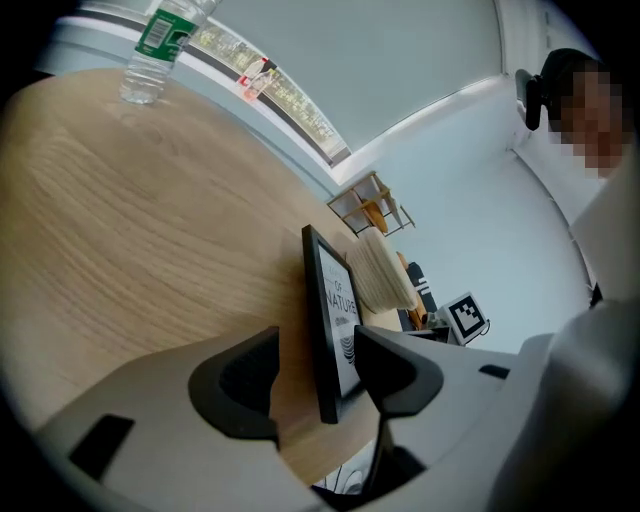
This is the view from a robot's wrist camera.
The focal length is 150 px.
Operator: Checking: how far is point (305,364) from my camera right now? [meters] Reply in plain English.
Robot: Point (305,364) appears at a camera distance of 0.14 meters.
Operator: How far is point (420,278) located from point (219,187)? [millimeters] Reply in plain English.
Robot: Point (219,187) lies at a distance from point (420,278) of about 2223 millimeters.
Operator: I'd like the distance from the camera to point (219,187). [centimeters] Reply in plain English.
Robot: From the viewpoint of this photo, point (219,187) is 15 centimeters away.
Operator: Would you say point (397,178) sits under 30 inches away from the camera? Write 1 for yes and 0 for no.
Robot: 0
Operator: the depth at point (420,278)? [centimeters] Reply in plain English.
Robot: Relative to the camera, point (420,278) sits at a depth of 179 centimeters.
